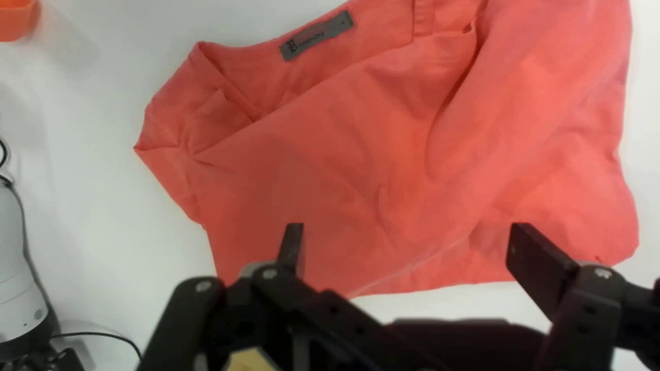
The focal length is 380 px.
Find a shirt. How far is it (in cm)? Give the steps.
Pixel: (350, 170)
Edge pixels: (138, 155), (620, 140)
Size in pixels = sqrt((620 - 138)**2 + (155 - 140)**2) = 482 px
Real size ~ 41.1 cm
Depth = focal length * real size / size in pixels = 380 * 41.1 / 482 = 32.4 cm
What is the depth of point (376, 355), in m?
0.075
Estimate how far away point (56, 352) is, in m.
0.537
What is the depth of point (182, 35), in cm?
33.5
